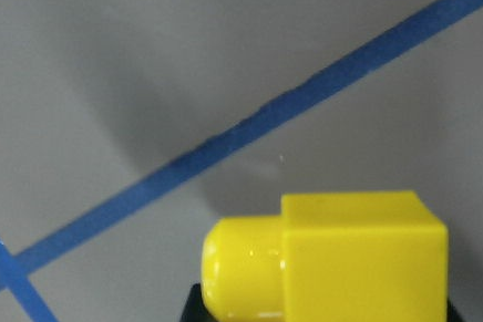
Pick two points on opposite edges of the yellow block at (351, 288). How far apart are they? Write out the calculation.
Real size ~ 5.9 cm
Endpoints: (201, 288), (446, 288)
Size in pixels = 446 - 201 = 245 px
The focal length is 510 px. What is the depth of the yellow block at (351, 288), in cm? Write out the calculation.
Depth = focal length * real size / size in pixels = 510 * 5.9 / 245 = 12.3 cm
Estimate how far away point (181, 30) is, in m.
0.193
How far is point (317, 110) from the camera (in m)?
0.194
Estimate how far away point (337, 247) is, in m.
0.117
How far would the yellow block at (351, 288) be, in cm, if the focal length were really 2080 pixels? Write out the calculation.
Depth = focal length * real size / size in pixels = 2080 * 5.9 / 245 = 50.1 cm
